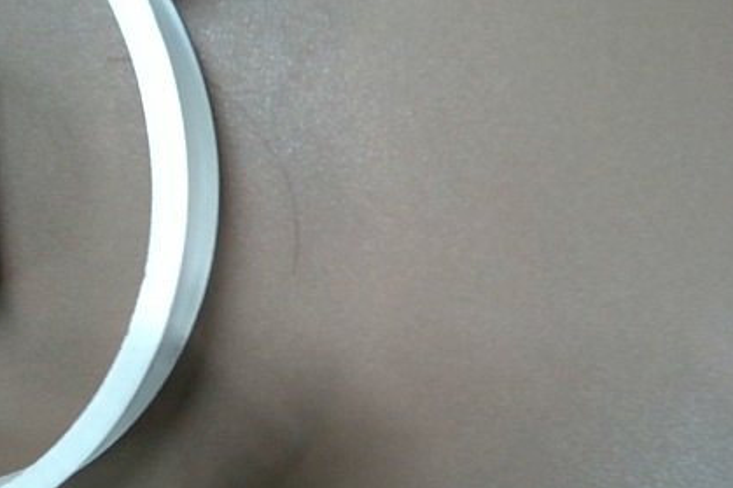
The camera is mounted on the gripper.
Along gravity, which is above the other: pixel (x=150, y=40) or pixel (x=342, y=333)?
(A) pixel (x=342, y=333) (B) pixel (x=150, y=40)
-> (B) pixel (x=150, y=40)
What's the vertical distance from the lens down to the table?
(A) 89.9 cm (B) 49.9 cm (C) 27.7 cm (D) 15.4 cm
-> (D) 15.4 cm
